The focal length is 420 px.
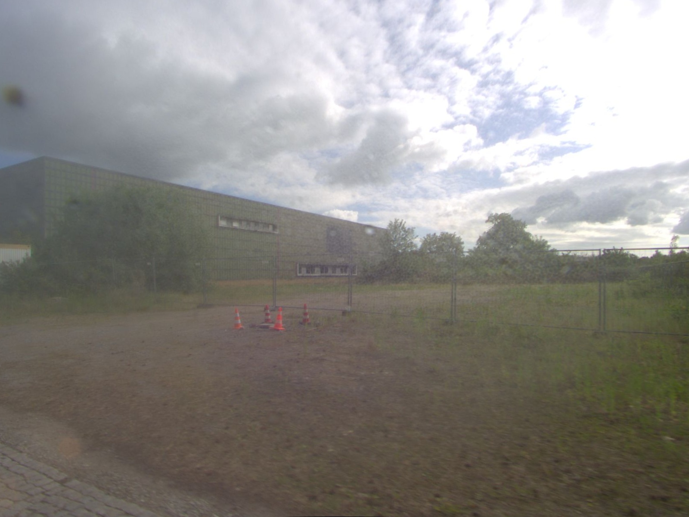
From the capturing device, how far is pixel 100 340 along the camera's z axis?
930cm

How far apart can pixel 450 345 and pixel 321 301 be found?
467 inches

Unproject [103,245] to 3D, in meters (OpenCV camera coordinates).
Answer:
(-14.24, -0.73, 24.73)

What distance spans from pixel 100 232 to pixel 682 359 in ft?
82.6

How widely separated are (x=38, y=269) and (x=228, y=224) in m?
30.9

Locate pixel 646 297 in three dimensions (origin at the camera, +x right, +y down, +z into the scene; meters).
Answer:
(14.34, 1.81, 20.36)

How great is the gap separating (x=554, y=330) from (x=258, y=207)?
48.4m

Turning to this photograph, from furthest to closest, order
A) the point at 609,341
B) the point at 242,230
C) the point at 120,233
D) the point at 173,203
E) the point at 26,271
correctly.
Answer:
the point at 242,230
the point at 173,203
the point at 120,233
the point at 26,271
the point at 609,341

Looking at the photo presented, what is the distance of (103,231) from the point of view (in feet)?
75.3

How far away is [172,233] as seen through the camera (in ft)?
83.9

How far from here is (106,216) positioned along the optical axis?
23135 millimetres

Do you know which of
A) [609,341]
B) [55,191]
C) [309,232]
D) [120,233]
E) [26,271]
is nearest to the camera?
[609,341]

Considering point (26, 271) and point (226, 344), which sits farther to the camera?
point (26, 271)

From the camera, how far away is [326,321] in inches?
429

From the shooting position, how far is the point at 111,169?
124ft

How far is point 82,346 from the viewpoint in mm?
8521

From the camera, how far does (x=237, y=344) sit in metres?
8.61

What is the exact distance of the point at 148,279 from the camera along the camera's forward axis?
24252 mm

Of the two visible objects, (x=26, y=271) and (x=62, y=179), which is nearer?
(x=26, y=271)

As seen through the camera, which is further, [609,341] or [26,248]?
[26,248]

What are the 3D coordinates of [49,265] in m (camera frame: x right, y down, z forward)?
(-15.16, 0.33, 21.42)

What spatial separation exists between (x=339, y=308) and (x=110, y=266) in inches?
650

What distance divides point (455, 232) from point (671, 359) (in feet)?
242
